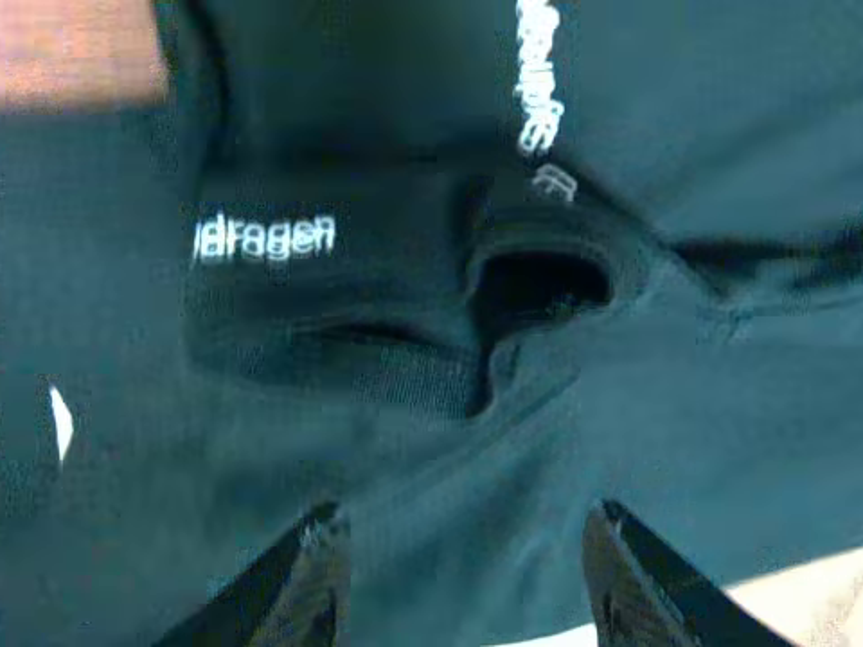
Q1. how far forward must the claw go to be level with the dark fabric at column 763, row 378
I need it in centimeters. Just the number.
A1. 10.7

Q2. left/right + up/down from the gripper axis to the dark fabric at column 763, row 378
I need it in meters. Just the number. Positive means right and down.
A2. (0.105, 0.036)

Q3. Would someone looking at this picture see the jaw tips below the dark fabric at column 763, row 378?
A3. yes

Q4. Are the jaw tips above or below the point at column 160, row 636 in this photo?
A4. above

